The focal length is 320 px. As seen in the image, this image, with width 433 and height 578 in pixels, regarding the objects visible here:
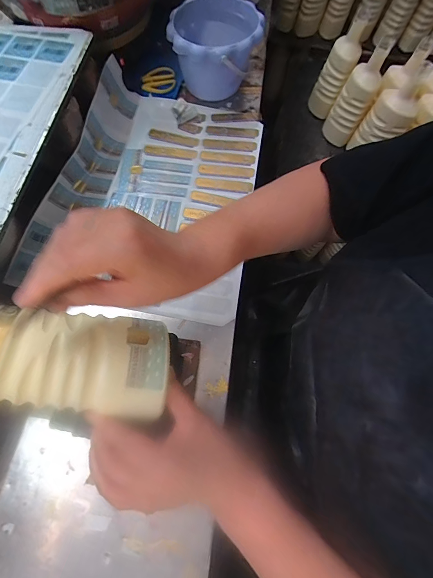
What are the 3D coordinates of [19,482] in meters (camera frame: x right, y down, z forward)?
(-0.233, 0.226, 0.372)

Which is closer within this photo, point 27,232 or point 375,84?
point 27,232

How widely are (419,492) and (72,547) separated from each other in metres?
0.349

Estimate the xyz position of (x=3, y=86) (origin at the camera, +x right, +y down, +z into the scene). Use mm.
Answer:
(-301, -286, 403)

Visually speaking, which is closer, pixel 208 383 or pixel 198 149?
pixel 208 383

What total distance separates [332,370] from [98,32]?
60.2 cm

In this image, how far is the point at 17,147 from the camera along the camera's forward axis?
1.210 feet

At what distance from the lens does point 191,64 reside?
0.502m

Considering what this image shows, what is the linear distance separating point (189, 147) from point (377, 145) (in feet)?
1.058

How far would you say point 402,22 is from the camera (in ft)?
3.284

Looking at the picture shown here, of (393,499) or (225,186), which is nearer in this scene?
(393,499)

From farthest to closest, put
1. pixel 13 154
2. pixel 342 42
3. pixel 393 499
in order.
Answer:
pixel 342 42 > pixel 13 154 > pixel 393 499

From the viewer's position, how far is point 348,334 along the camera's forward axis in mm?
280

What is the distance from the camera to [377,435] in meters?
0.254

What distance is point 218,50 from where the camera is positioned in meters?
0.468

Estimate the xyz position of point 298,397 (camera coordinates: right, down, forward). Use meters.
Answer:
(0.077, 0.103, 0.319)

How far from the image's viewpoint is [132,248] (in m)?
0.207

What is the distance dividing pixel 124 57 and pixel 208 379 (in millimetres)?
599

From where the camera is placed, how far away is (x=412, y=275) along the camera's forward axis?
250 mm

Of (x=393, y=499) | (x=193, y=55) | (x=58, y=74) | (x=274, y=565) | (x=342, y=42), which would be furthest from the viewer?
(x=342, y=42)

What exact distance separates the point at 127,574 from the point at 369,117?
0.972 meters

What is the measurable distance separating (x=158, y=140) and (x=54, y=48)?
20.0cm

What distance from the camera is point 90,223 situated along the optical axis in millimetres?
218
